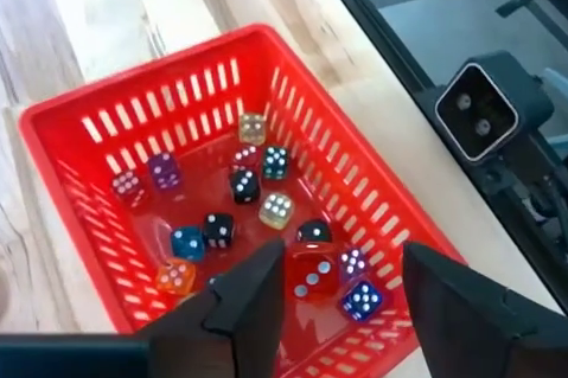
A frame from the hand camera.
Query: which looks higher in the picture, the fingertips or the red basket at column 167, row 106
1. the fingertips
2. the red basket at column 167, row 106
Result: 2. the red basket at column 167, row 106
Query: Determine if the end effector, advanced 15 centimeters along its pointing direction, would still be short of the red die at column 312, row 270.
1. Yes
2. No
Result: 2. No
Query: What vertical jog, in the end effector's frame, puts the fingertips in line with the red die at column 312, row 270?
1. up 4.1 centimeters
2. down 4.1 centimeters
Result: 2. down 4.1 centimeters
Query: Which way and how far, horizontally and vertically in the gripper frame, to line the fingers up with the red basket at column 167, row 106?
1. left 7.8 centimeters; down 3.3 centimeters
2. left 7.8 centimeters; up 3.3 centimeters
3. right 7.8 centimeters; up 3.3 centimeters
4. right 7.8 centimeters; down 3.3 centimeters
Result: 2. left 7.8 centimeters; up 3.3 centimeters
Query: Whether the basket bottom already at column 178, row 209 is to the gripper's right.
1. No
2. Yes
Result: 1. No
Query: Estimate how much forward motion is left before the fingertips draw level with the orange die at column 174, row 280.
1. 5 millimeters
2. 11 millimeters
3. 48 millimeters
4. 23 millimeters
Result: 3. 48 millimeters
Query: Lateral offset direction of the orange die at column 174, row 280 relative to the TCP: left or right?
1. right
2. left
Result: 2. left
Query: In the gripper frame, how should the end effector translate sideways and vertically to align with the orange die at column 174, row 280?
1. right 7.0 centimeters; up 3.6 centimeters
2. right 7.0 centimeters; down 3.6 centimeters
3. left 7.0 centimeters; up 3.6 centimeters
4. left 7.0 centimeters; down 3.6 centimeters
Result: 4. left 7.0 centimeters; down 3.6 centimeters
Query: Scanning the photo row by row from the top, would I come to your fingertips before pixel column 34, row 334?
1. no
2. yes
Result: 2. yes
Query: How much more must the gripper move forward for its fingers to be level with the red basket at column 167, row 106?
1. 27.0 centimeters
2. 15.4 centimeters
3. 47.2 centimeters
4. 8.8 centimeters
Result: 4. 8.8 centimeters
